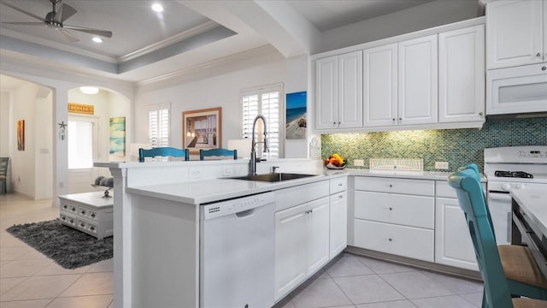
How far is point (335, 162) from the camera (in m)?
3.518
